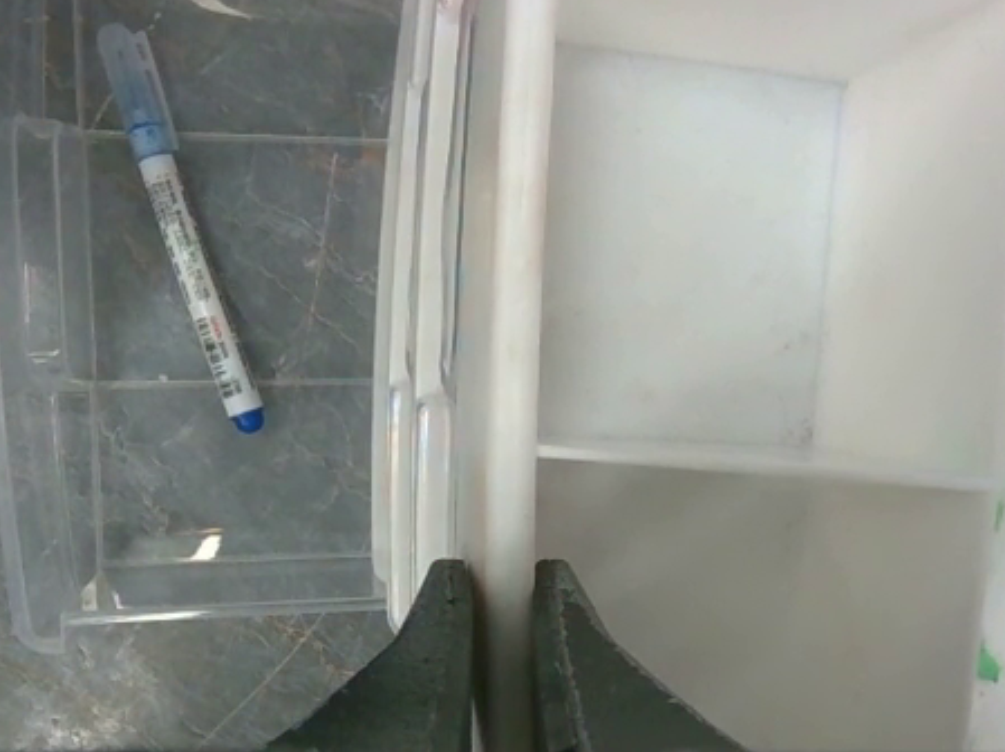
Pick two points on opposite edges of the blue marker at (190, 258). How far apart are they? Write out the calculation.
True size ≈ 14.0 cm
Opposite edges: (117, 24), (244, 430)
Size in the image = √((244 - 117)² + (430 - 24)²) = 425 px
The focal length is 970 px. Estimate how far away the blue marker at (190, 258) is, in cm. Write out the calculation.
Depth = focal length × true size / size in the image = 970 × 14.0 / 425 = 32.0 cm
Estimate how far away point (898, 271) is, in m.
0.231
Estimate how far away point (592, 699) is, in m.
0.089
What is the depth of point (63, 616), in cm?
33.1
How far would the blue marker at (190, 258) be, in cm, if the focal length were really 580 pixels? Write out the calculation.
Depth = focal length × true size / size in the image = 580 × 14.0 / 425 = 19.1 cm
